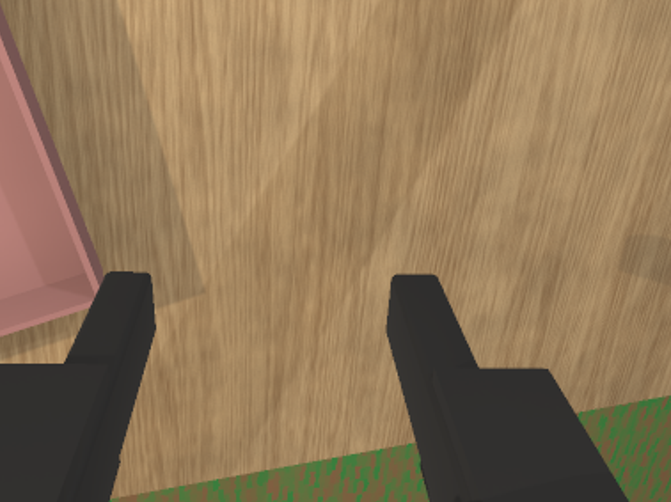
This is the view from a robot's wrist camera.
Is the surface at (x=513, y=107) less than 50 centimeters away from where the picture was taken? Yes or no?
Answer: yes
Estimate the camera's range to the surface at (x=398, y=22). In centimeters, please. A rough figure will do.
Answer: 31 centimeters
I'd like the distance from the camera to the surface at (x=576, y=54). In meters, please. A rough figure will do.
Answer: 0.36 meters
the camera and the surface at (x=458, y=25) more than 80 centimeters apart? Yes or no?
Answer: no
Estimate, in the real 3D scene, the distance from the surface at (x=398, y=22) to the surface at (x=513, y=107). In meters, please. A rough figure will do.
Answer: 0.09 meters
